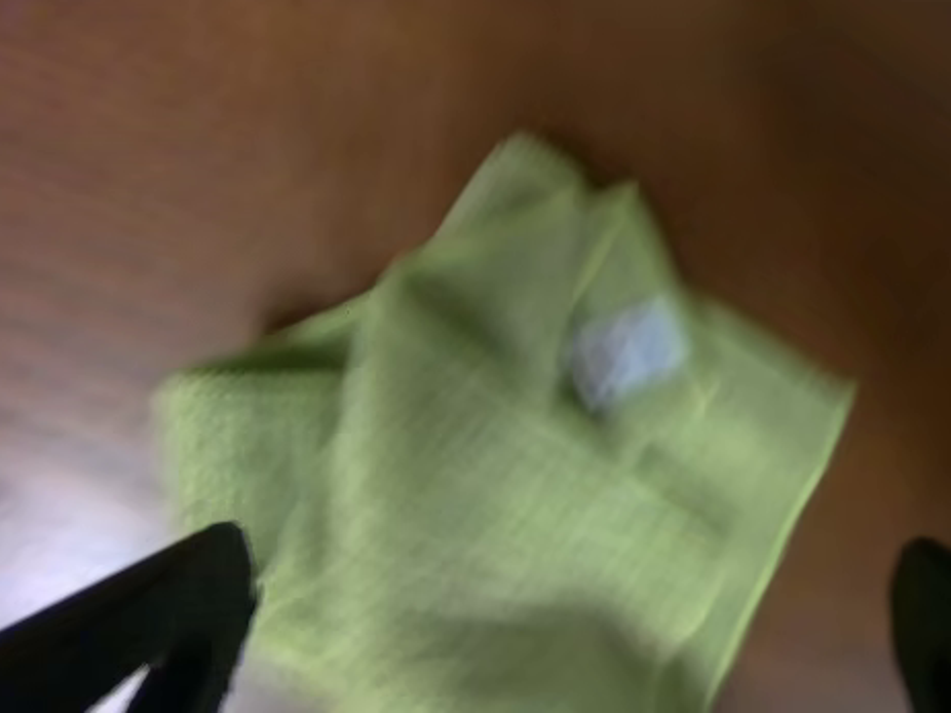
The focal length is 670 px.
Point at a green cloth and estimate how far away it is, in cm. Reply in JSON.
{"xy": [516, 494], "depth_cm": 20.7}
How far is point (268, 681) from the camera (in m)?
0.200
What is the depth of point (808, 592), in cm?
24.1
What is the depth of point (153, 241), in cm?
18.7
